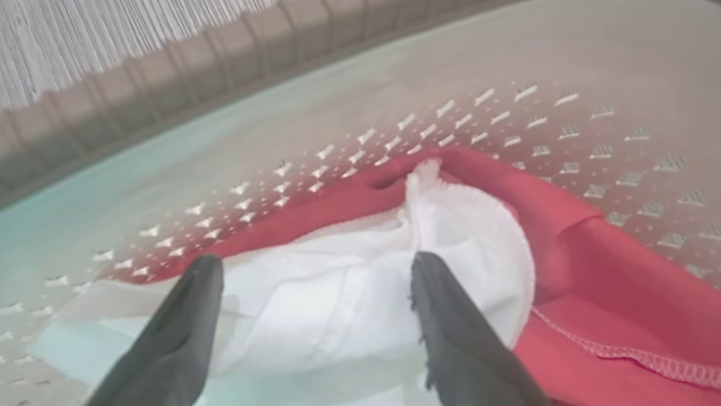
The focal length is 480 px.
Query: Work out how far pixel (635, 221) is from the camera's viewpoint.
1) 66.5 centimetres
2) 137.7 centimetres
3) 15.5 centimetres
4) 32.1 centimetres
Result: 3
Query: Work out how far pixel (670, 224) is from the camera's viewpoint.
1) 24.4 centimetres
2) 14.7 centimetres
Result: 2
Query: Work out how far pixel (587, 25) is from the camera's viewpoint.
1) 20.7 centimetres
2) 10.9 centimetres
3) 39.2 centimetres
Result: 2
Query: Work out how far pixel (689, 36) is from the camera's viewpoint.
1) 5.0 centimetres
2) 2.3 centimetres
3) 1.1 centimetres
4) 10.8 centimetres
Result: 4
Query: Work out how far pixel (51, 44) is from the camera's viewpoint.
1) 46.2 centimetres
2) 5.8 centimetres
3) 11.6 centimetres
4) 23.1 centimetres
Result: 4
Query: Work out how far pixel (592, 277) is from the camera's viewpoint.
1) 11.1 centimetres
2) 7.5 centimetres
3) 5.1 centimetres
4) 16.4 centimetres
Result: 4
